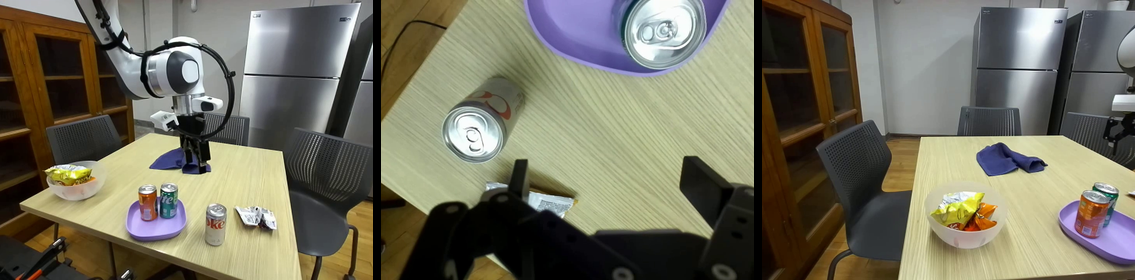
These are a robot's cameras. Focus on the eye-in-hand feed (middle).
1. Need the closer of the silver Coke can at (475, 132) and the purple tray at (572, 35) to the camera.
It's the silver Coke can.
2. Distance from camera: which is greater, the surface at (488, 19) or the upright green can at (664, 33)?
The surface at (488, 19) lies farther out.
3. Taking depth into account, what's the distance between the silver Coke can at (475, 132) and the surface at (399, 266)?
Approximately 171.6 cm.
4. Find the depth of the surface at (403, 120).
Somewhere near 35.2 cm.
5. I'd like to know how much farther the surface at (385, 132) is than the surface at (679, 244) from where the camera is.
The surface at (385, 132) is 26.5 cm farther back.
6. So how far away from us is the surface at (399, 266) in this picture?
153.9 cm or so.
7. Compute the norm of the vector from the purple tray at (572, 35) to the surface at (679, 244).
I get 25.3 cm.
